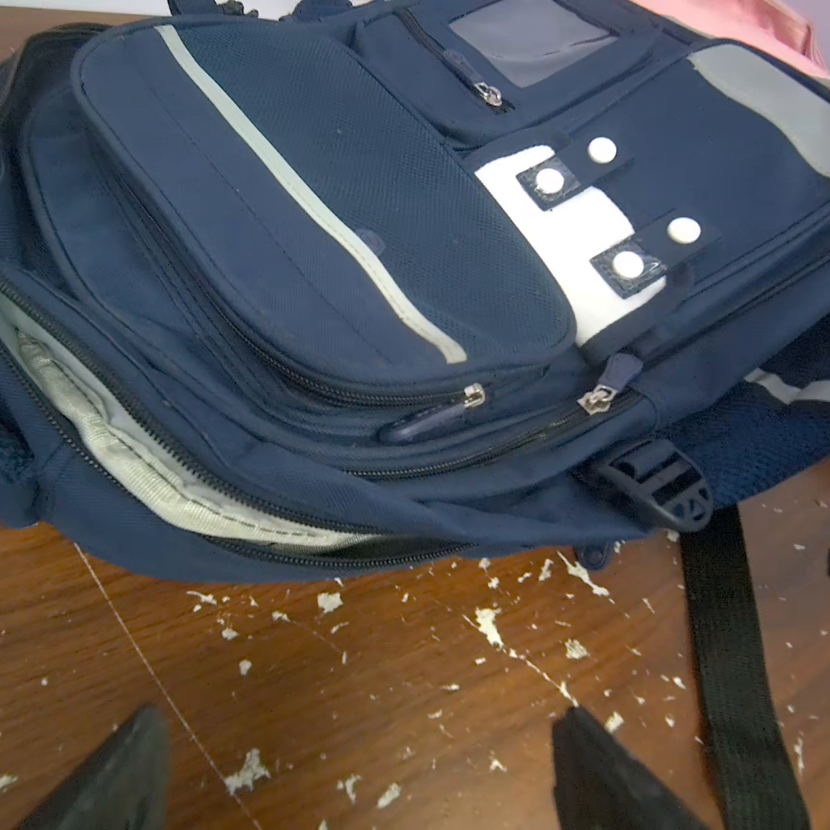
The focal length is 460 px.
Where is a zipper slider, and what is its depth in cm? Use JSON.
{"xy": [624, 364], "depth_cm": 16.5}
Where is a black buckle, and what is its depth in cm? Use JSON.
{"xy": [647, 471], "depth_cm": 17.3}
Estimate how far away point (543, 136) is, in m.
0.200
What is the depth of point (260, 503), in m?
0.133
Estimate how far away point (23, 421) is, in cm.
13.7
